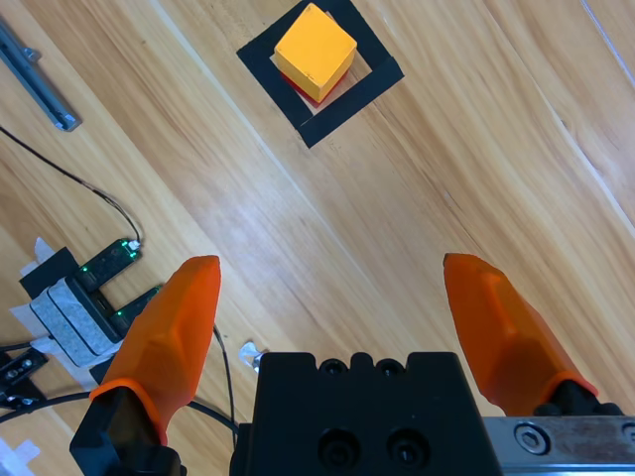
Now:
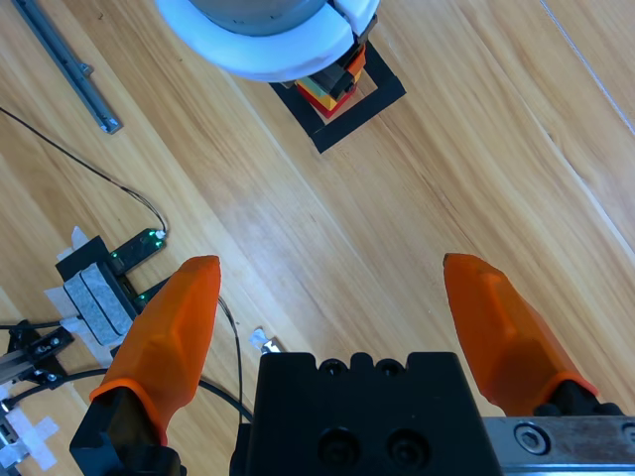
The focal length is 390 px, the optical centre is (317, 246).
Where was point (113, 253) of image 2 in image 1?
[83, 267]
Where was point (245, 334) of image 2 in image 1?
[234, 348]
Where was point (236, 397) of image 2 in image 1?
[228, 414]
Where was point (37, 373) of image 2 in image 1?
[10, 399]
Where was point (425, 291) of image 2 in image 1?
[426, 295]
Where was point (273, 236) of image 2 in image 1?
[260, 242]
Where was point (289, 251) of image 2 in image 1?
[278, 258]
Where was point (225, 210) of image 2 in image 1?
[205, 215]
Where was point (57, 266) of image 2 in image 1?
[21, 281]
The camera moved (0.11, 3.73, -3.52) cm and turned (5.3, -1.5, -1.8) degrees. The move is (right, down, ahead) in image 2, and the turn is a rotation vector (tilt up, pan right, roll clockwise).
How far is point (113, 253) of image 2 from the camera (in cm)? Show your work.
Match in image 1: (83, 267)
Lens distortion: small
Corrected for the turn = (83, 267) rotated by (-5.3, 1.5, 1.8) degrees = (94, 296)
Parallax in y = 296 − 253 = 43 px
Pixels from centre = 296 − 246 = 50 px
Depth = (focal length × move down − pixels from centre × move ahead) ÷ parallax = (390 × 3.73 − 50 × (-3.52)) ÷ 43 = (1454.7 − (-176)) ÷ 43 = 1630.7 ÷ 43 = 37.9 cm
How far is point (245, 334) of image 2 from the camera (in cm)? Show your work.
Match in image 1: (234, 348)
Lens distortion: small
Corrected for the turn = (234, 348) rotated by (-5.3, 1.5, 1.8) degrees = (239, 384)
Parallax in y = 384 − 334 = 50 px
Pixels from centre = 384 − 246 = 138 px
Depth = (focal length × move down − pixels from centre × move ahead) ÷ parallax = (390 × 3.73 − 138 × (-3.52)) ÷ 50 = (1454.7 − (-485.76)) ÷ 50 = 1940.46 ÷ 50 = 38.8 cm
